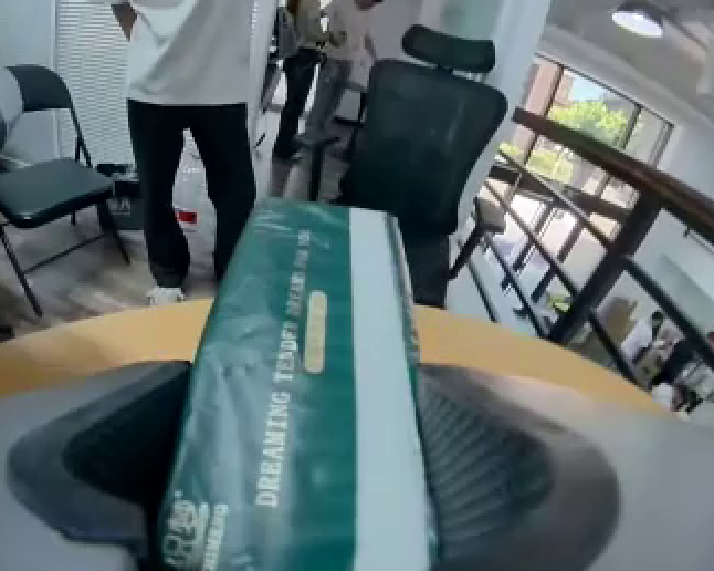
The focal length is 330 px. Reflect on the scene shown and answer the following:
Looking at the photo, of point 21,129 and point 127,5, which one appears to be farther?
point 21,129

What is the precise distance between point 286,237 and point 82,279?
1428 mm

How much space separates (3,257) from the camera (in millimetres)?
973

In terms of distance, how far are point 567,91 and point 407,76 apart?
3707 mm

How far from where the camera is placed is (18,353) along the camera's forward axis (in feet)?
0.610

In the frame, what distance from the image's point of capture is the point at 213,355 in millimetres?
101

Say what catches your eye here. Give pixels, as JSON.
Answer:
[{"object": "packet", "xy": [297, 397]}]

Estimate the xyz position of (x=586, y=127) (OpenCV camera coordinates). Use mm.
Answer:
(3001, -1805, 3592)

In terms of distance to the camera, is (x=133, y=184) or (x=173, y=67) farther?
(x=133, y=184)

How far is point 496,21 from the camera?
0.906 meters

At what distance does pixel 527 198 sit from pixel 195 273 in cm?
427.9

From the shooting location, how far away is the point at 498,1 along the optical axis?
2.870ft

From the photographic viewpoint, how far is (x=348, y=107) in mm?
3099

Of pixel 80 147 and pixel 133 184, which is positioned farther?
pixel 133 184

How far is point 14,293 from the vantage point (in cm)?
91.3

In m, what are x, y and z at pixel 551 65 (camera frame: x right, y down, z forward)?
(2.400, -2.394, 3.158)

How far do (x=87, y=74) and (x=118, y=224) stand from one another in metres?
0.708

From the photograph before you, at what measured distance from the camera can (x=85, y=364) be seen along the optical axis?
0.206 metres
